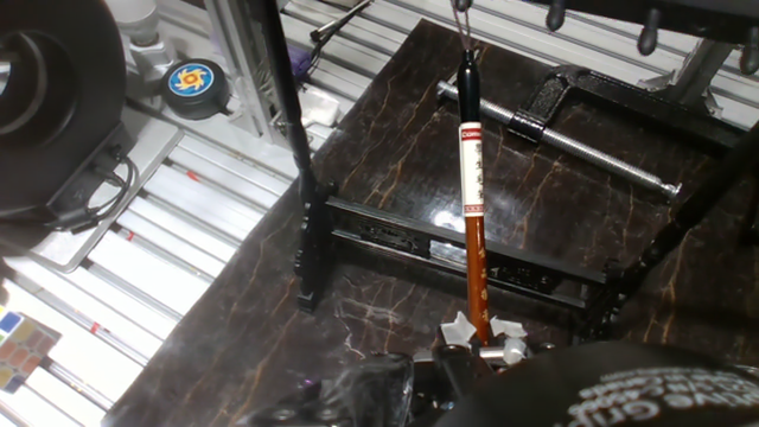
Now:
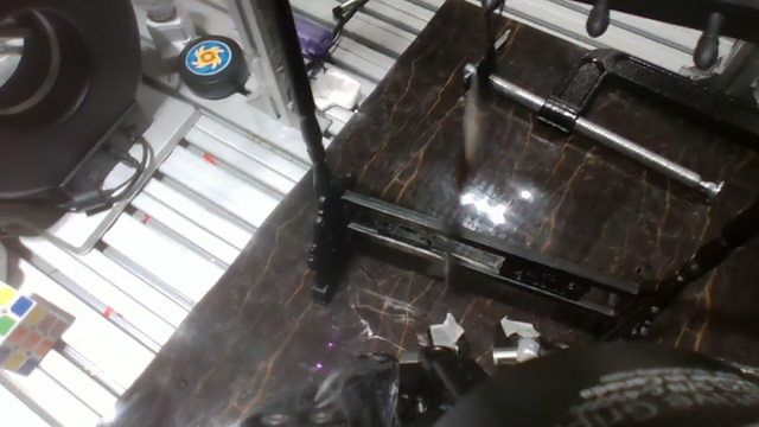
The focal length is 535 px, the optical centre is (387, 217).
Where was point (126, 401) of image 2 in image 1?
[114, 414]
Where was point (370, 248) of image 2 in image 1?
[353, 256]
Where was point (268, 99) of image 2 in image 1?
[251, 117]
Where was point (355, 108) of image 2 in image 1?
[334, 125]
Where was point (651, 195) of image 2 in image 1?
[616, 199]
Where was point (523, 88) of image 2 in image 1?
[493, 103]
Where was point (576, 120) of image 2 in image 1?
[543, 131]
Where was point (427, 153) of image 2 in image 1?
[405, 165]
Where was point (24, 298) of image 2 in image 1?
[12, 313]
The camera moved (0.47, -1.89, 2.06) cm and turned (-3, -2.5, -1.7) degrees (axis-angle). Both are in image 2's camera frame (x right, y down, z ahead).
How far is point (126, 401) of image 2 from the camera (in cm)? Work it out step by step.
Match in image 1: (114, 414)
Lens distortion: small
Corrected for the turn = (114, 414) rotated by (3, 2.5, 1.7) degrees = (142, 372)
Parallax in y = 372 - 401 = -29 px
Pixels from centre = 372 - 217 = 155 px
Depth = (focal length · move down - pixels from centre · move ahead) / parallax = (535 · (-1.89) - 155 · 2.06) / (-29) = (-1011.15 - 319.3) / (-29) = -1330.45 / (-29) = 45.9 cm
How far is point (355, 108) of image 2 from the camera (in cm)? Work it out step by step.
Match in image 1: (334, 125)
Lens distortion: small
Corrected for the turn = (334, 125) rotated by (3, 2.5, 1.7) degrees = (360, 95)
Parallax in y = 95 - 108 = -13 px
Pixels from centre = 95 - 217 = -122 px
Depth = (focal length · move down - pixels from centre · move ahead) / parallax = (535 · (-1.89) - (-122) · 2.06) / (-13) = (-1011.15 - (-251.32)) / (-13) = -759.83 / (-13) = 58.4 cm
